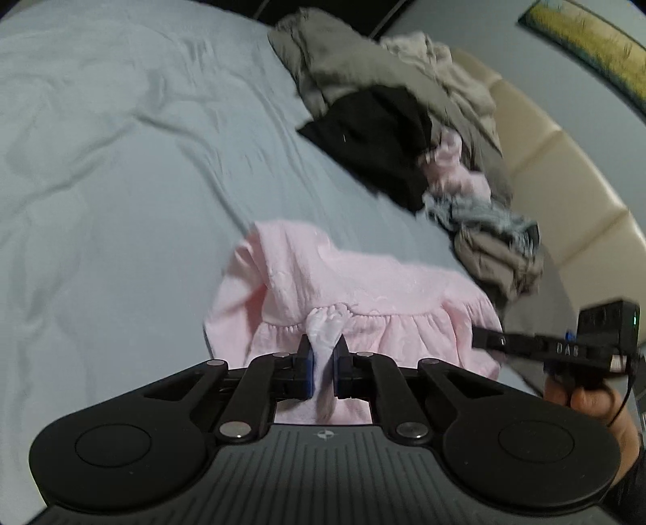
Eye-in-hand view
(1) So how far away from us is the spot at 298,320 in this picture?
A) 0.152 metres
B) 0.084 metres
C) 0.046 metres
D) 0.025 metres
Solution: A
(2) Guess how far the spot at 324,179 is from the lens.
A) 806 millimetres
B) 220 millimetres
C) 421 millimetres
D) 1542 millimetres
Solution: C
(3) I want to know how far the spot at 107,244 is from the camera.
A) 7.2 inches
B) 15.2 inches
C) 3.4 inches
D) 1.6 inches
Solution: A
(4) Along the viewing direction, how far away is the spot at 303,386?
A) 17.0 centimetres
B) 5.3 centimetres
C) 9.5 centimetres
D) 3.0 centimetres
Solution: C
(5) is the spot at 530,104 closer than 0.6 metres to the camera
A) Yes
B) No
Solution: B
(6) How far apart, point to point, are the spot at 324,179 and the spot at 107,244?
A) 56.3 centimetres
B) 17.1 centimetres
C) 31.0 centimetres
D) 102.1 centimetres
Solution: C
